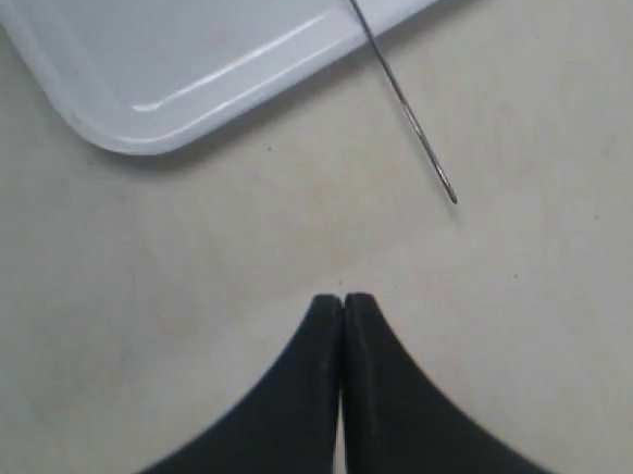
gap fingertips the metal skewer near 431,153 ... 5 inches
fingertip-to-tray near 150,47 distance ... 6 inches
